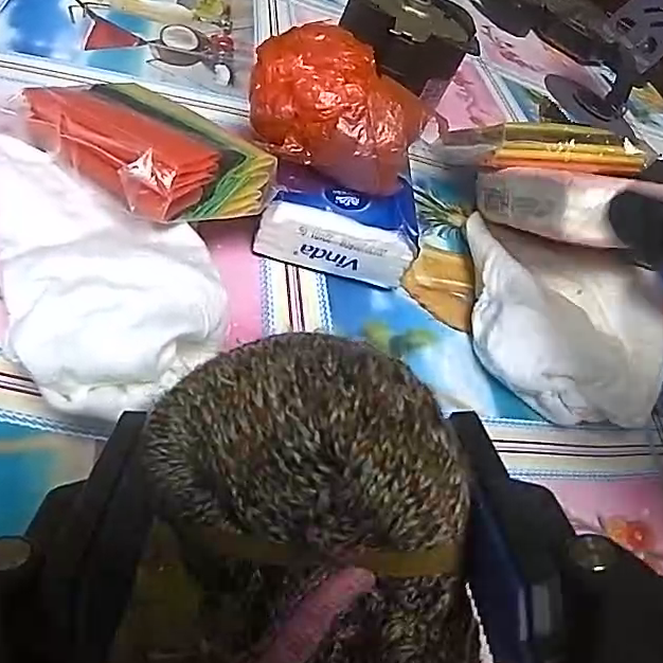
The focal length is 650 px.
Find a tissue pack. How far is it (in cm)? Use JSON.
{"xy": [324, 228], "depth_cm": 20.8}
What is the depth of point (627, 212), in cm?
16.7
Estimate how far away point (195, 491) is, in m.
0.089
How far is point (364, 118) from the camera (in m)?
0.203
